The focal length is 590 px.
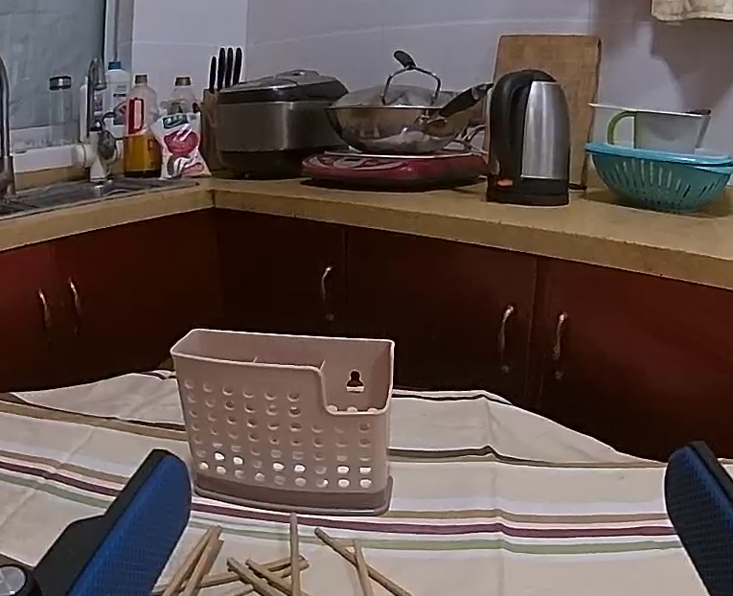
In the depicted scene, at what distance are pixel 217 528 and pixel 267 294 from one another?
2.395 feet

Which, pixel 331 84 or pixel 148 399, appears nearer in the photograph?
pixel 148 399

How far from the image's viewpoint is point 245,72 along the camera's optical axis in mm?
1871

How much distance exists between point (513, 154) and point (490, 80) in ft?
1.699

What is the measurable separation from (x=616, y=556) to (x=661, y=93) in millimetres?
1042

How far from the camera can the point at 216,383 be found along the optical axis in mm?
474

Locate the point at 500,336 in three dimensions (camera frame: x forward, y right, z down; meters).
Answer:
(0.847, 0.196, 0.057)

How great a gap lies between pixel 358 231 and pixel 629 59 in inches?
28.91

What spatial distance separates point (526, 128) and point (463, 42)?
589 millimetres

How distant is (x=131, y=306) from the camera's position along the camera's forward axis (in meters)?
1.085

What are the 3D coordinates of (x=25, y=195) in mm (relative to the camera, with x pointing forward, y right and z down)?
(1204, -808, -233)

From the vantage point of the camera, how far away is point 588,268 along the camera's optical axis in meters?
0.749

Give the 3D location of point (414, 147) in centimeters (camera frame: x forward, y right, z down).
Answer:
(115.0, 9.3, -30.2)

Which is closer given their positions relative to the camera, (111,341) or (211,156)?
(111,341)

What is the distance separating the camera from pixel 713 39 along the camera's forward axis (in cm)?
99.9

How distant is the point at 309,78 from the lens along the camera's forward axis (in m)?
1.340

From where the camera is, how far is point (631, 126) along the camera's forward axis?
3.286 ft

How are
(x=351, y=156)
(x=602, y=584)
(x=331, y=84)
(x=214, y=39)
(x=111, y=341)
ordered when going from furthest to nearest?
(x=214, y=39) > (x=331, y=84) > (x=351, y=156) > (x=111, y=341) > (x=602, y=584)

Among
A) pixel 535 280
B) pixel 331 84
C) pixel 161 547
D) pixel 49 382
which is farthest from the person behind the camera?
pixel 331 84

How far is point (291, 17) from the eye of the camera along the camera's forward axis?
5.564ft

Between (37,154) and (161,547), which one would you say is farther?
(37,154)

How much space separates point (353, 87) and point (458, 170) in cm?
60.7

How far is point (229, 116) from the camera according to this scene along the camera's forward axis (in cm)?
128.2
